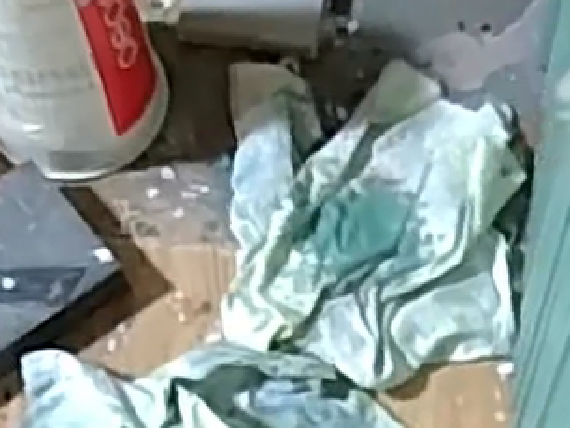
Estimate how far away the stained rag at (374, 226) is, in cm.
53.0
